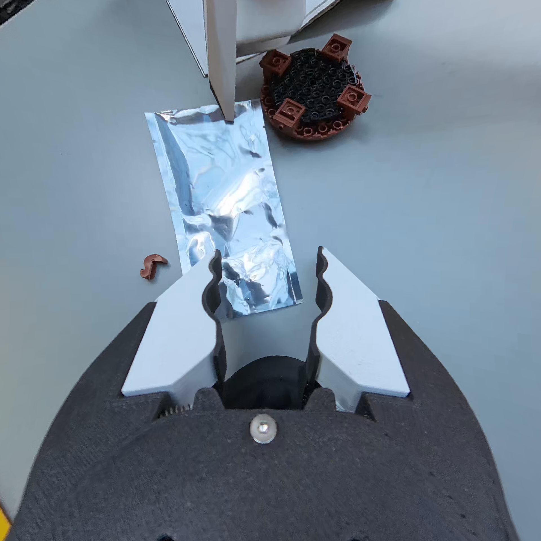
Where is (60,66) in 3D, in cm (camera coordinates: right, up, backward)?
(-19.1, 18.5, -20.6)

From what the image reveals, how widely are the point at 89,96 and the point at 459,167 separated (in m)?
0.313

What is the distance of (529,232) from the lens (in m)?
0.161

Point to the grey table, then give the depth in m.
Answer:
(410, 204), 0.169 m

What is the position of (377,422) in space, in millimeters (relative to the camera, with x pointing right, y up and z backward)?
(26, -37, -54)

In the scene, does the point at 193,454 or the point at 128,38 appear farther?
the point at 128,38

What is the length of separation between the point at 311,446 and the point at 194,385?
37mm

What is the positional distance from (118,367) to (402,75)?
27.4cm

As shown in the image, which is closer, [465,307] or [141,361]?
[141,361]

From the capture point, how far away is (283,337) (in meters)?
0.155

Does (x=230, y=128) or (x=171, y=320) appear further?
(x=230, y=128)

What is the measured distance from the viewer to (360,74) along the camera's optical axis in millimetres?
191

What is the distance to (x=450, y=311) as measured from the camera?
15.4 centimetres

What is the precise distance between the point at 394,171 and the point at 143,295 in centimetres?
20.9

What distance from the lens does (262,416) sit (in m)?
0.052

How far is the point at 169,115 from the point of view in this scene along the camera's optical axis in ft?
0.631

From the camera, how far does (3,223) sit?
0.180 metres

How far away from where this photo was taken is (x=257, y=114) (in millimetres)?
188
